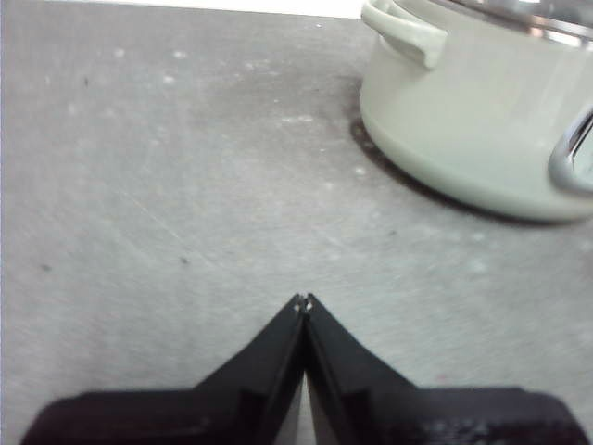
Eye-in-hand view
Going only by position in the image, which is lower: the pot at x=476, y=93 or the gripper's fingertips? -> the gripper's fingertips
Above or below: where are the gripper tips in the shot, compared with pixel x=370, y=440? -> above
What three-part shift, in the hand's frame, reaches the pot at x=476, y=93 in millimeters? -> right 111, up 55, forward 168
